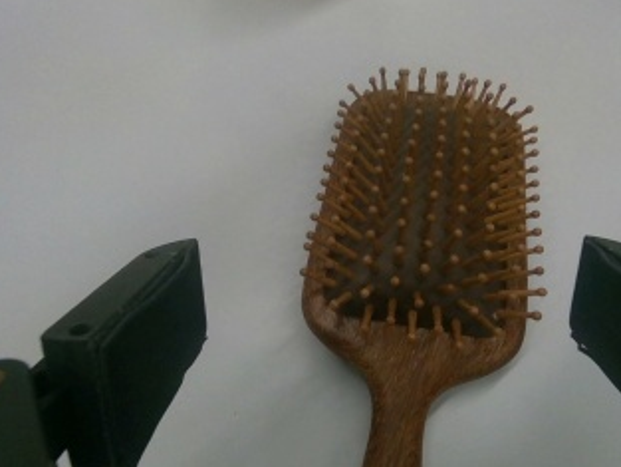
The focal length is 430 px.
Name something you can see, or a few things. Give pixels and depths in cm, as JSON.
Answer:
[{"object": "brush", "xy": [423, 215], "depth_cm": 16.2}]

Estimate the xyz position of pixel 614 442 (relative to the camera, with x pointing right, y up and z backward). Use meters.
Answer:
(0.109, -0.075, -0.146)

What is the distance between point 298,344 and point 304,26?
187mm

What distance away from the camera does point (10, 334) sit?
0.579 ft

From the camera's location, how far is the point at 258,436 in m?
0.15

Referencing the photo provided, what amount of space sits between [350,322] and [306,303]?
18 millimetres

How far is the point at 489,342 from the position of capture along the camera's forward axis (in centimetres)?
15.1

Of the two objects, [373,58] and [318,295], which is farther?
[373,58]

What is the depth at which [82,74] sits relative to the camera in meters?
0.25

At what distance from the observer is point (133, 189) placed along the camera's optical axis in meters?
0.21

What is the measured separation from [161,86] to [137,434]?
0.21 meters

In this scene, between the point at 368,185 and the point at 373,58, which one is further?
the point at 373,58

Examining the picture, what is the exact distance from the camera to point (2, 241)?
0.647ft

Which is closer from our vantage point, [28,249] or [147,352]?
[147,352]

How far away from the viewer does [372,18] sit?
256 mm

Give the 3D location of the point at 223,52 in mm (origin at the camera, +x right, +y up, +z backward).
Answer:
(-49, 103, -248)

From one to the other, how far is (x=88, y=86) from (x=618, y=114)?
0.923ft

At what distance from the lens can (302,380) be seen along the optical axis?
0.16 metres
